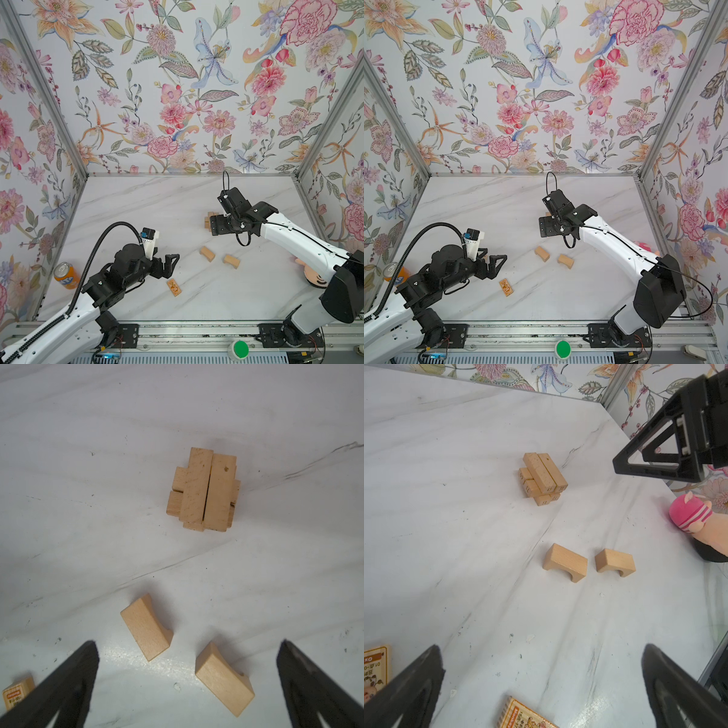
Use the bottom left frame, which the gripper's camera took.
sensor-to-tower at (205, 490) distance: 20.9 centimeters.
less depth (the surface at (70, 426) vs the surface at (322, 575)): The surface at (322, 575).
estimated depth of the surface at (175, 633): 25.5 centimeters.
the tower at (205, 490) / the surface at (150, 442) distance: 11.2 centimeters.
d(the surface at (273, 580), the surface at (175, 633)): 13.2 centimeters.
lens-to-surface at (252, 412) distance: 25.1 centimeters.
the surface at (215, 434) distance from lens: 25.5 centimeters.
